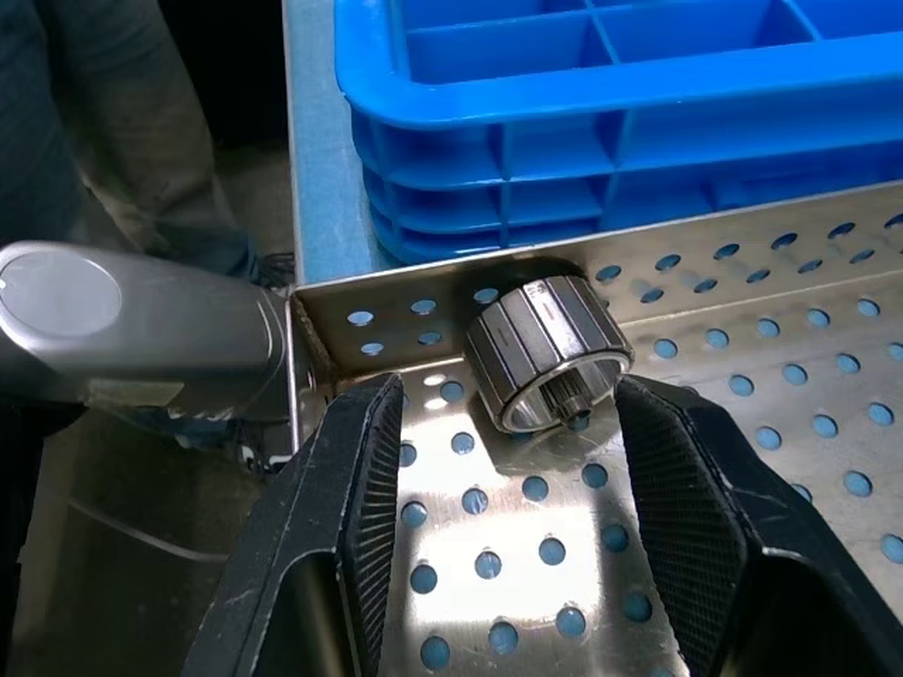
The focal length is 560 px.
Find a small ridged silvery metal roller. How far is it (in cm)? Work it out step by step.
Location: (546, 349)
Edge pixels: (480, 390), (614, 323)
Size in the image = √((614 − 480)² + (390 − 323)²) = 150 px
Actual size ≈ 3.2 cm
Depth = focal length × actual size ÷ size in the image = 560 × 3.2 ÷ 150 = 11.9 cm
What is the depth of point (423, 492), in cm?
13.1
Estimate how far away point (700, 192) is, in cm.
15.1
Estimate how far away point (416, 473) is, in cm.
13.4
